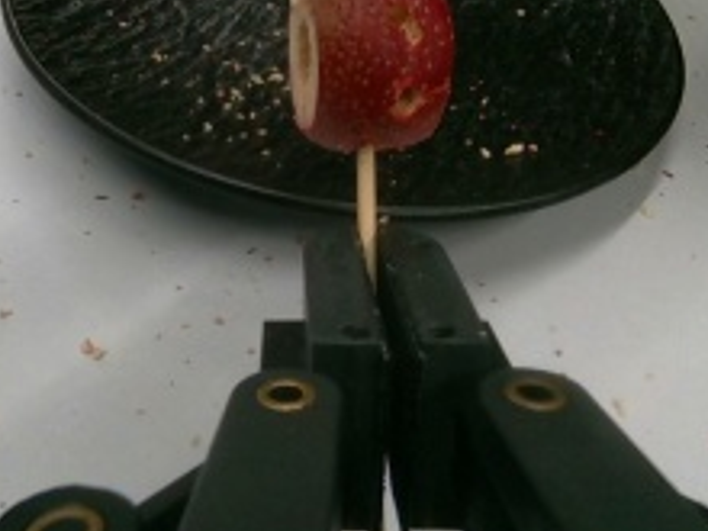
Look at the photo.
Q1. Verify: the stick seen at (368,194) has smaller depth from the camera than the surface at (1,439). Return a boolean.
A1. true

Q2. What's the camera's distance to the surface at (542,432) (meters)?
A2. 0.067 meters

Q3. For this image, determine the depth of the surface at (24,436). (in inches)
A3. 5.2 inches

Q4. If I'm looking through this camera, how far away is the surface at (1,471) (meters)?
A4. 0.128 meters

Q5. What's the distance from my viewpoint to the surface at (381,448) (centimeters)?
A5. 8.2 centimeters

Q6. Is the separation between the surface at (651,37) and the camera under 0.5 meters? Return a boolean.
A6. true

